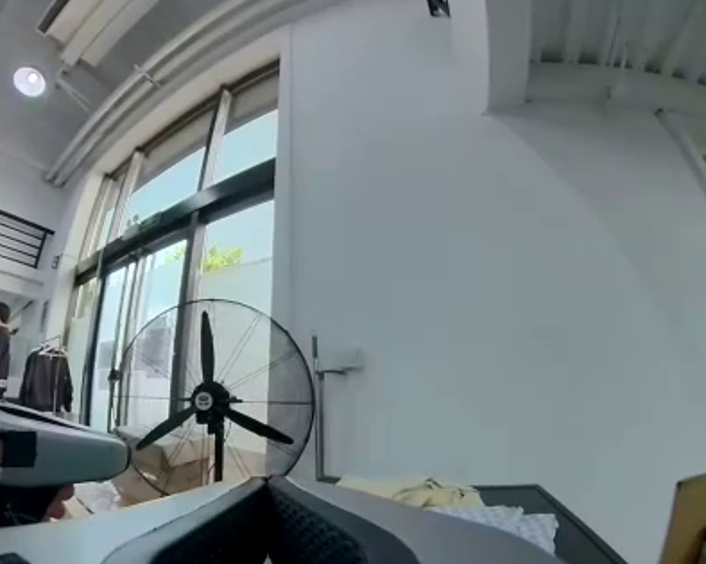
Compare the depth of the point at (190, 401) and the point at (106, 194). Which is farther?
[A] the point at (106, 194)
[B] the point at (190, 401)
[A] the point at (106, 194)
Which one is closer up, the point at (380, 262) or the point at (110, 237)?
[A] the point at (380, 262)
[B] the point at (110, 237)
[A] the point at (380, 262)
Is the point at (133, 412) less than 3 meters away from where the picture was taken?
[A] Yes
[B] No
[A] Yes
